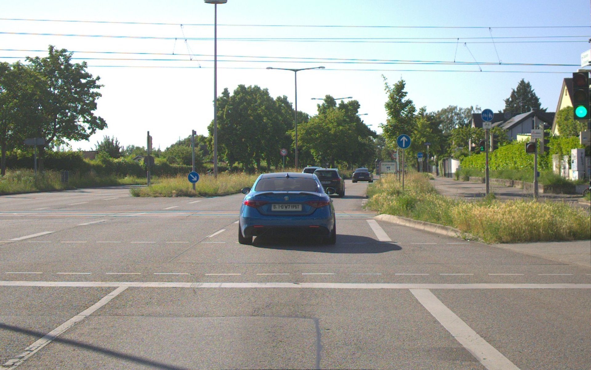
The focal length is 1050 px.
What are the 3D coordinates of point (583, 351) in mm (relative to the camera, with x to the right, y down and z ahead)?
(2408, 1402, 8763)

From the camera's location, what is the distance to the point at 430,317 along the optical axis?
10.7 metres

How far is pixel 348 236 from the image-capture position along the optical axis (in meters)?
22.3

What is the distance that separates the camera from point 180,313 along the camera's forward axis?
10904 mm

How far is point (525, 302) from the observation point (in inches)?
473

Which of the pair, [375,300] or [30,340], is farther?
[375,300]

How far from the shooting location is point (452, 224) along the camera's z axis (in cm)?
2458

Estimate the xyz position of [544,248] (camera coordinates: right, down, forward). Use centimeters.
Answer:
(458, 122, 1924)

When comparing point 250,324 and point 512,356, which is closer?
point 512,356

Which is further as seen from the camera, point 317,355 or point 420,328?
point 420,328

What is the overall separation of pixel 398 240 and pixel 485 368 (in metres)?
13.4

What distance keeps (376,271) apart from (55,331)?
6.64 meters

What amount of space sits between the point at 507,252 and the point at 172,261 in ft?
20.1

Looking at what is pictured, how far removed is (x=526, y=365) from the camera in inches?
322

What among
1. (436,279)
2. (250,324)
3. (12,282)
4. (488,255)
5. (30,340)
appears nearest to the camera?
(30,340)

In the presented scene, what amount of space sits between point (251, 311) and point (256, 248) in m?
8.19

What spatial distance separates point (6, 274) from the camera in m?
14.3

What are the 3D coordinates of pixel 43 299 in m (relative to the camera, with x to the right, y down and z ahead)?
(-2.80, 1.31, 11.78)

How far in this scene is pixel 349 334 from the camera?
31.1 feet

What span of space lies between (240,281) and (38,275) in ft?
9.23

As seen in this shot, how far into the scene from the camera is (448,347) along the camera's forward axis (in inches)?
349

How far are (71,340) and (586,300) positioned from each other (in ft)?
20.4

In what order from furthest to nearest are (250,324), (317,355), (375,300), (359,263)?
1. (359,263)
2. (375,300)
3. (250,324)
4. (317,355)
